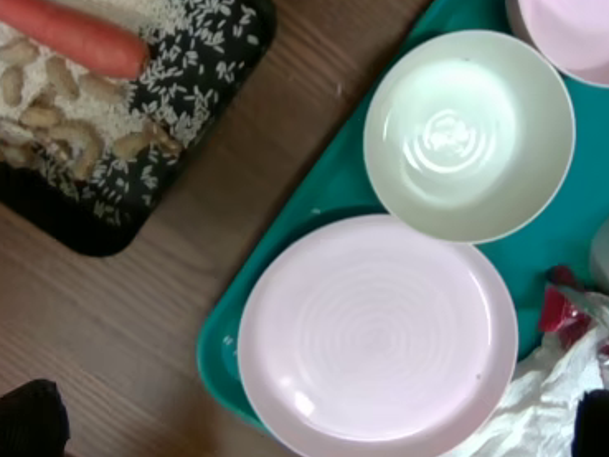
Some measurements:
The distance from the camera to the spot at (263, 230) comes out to 35.8 cm.
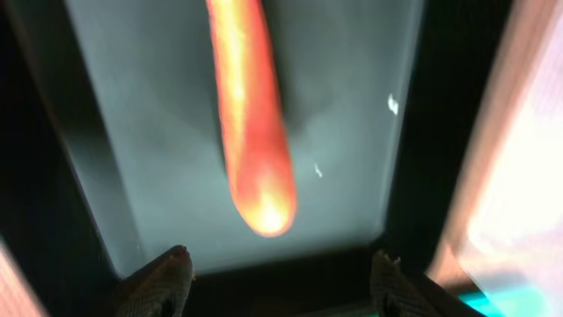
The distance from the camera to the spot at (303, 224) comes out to 17.5 cm.
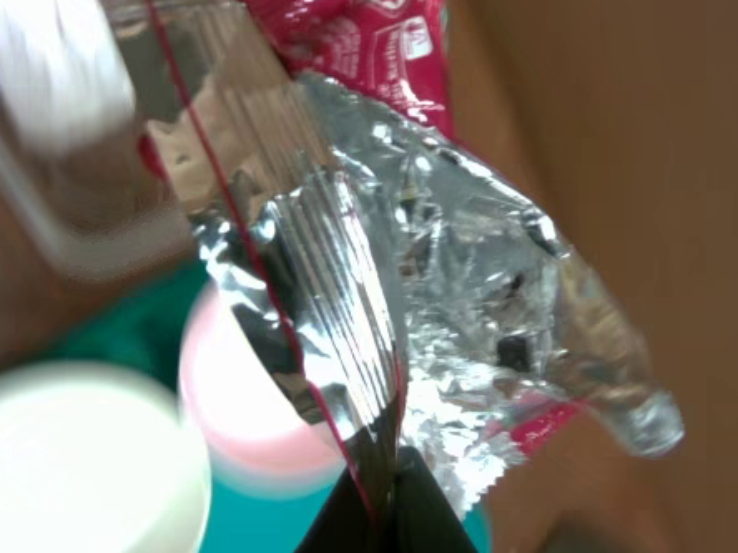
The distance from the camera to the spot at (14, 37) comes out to 25.3 cm.
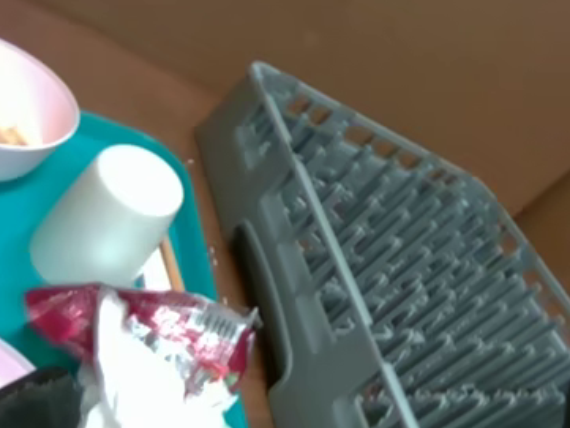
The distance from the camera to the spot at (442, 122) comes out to 81.7 cm.
